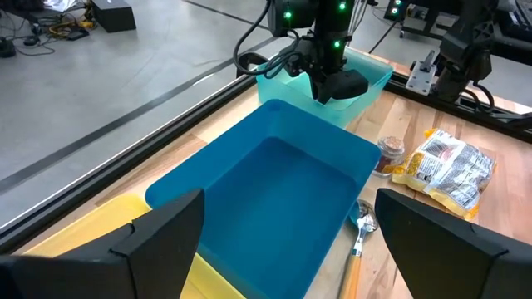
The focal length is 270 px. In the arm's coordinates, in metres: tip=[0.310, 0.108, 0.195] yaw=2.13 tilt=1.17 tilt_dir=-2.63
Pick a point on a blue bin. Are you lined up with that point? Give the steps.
Blue bin: at (274, 198)
Spot straight below the gripper: below the image
Gap right in the image ≈ 0.020 m
Gap up in the image ≈ 0.160 m
Image right, in the arm's axes = (cos(yaw), sin(yaw)) = (cos(2.13), sin(2.13)) = (-0.531, 0.848)
Image up, in the arm's axes = (-sin(yaw), cos(yaw)) = (-0.848, -0.531)
Move = gap right × image right + gap up × image up = 0.020 × (-0.531, 0.848) + 0.160 × (-0.848, -0.531) = (-0.146, -0.068) m
New position = tip + move = (0.310, 0.108) + (-0.146, -0.068) = (0.164, 0.040) m
Length of the move = √((-0.146)² + (-0.068)²) = 0.161 m
Lined up (within 0.02 m)? 0.161 ≥ 0.02, so no
